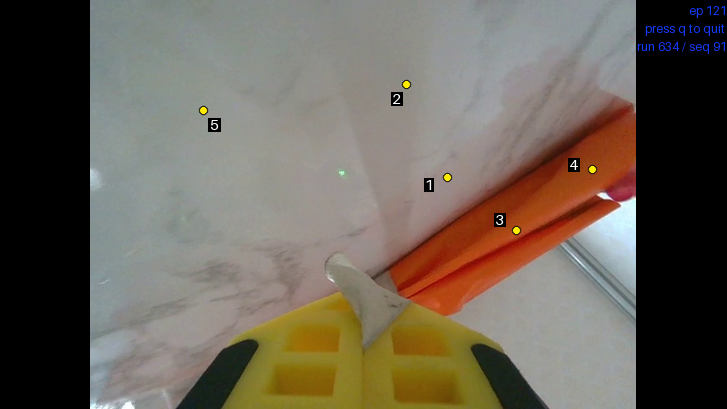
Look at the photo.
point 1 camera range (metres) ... 0.213
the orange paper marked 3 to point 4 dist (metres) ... 0.081
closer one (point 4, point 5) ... point 5
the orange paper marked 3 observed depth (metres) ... 0.280
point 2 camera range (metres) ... 0.119
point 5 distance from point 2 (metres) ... 0.069
